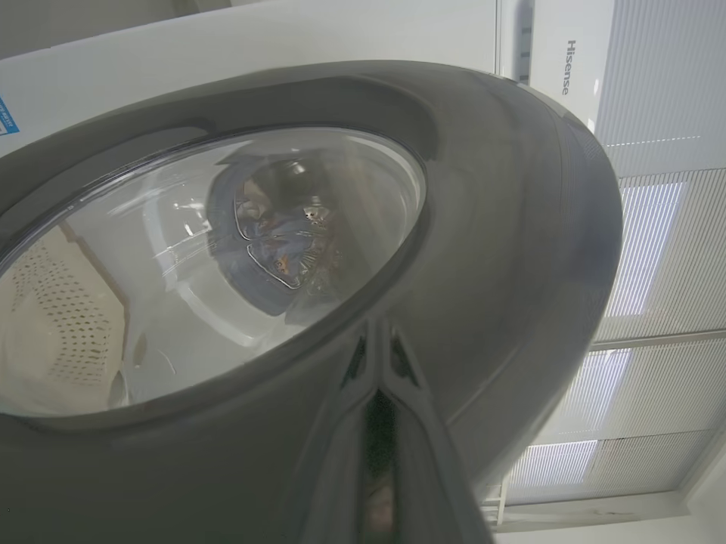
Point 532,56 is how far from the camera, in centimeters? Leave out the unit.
35.9

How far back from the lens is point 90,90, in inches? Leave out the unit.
16.7

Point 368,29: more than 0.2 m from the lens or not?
Yep.

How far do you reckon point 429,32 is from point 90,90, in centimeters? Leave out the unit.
38.6

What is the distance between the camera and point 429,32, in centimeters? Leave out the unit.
35.4

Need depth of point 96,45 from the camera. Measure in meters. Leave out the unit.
0.398

